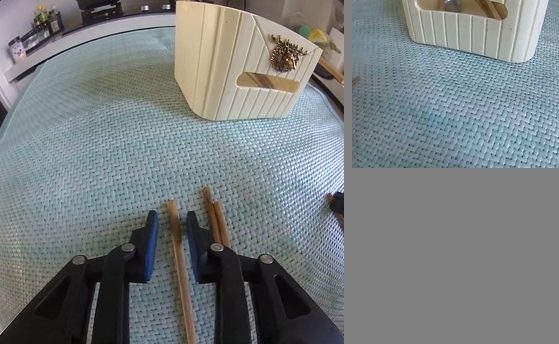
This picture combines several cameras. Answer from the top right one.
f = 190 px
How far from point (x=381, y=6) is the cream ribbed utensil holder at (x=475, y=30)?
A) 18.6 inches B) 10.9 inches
B)
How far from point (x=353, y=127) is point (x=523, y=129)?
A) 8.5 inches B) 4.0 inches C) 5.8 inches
C)
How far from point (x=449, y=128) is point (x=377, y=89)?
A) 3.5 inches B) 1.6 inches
A)
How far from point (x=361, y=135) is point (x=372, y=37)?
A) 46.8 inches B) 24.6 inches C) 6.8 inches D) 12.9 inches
C)
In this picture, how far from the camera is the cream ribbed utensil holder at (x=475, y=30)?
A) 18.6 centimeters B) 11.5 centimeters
A)
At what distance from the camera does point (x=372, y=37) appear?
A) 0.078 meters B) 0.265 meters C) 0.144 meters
B)
